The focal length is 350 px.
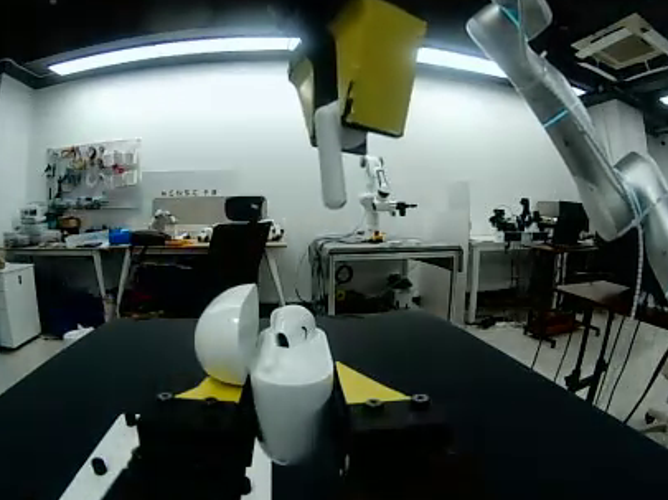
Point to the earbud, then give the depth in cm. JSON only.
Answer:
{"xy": [329, 162], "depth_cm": 10.0}

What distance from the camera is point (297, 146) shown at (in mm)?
3059

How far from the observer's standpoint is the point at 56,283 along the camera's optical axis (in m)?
2.581

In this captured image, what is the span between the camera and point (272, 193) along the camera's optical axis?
9.991ft

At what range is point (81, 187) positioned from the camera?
2.703 meters

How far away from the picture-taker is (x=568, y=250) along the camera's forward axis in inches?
87.30

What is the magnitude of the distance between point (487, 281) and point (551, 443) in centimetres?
354.6

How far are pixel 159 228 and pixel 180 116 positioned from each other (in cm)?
107.6

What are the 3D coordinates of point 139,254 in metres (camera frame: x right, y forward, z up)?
(-1.527, 2.444, -0.051)

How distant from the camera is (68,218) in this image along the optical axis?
2.656 m

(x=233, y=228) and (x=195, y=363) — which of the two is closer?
(x=195, y=363)

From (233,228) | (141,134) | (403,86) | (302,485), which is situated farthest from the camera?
(141,134)

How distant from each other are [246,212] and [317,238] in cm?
116.9

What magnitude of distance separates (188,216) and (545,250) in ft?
9.754

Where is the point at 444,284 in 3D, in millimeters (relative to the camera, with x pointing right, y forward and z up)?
(1014, 3071, -319)

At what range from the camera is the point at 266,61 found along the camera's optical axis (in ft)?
9.745

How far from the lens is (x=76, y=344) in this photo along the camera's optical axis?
453 millimetres

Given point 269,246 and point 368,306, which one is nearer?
point 269,246
